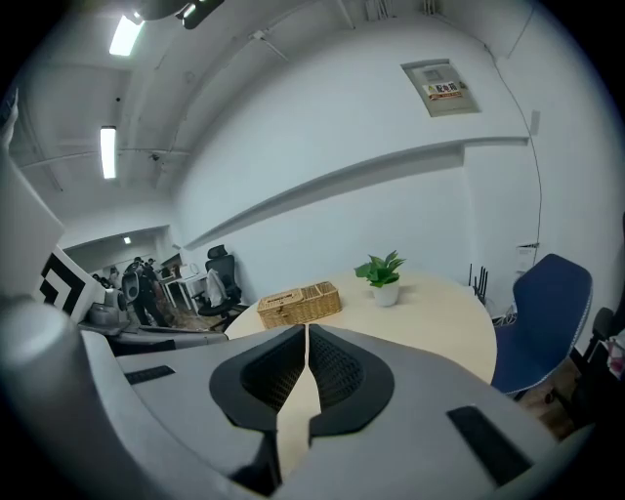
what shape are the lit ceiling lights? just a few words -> long rectangles
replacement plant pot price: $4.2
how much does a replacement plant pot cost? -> a replacement plant pot costs $4.2.
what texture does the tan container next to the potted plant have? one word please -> woven
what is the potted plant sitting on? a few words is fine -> a pale, rounded table
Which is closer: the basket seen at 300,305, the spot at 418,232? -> The nearer one is the basket seen at 300,305.
